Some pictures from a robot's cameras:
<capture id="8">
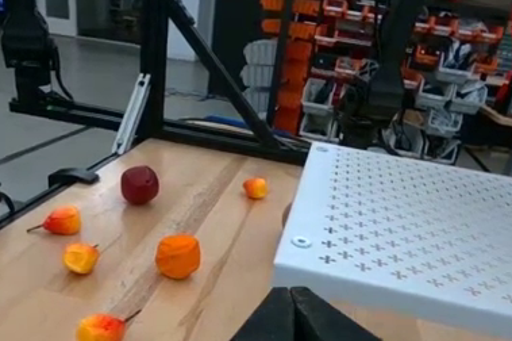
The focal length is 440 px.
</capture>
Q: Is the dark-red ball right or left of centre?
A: left
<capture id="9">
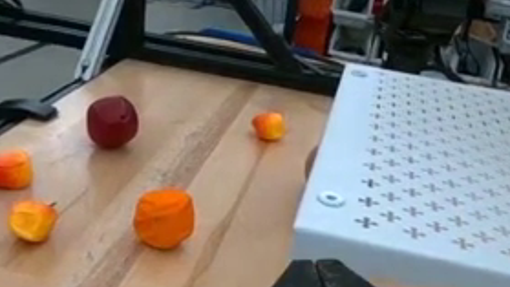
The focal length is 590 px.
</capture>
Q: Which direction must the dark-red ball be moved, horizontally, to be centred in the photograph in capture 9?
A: right
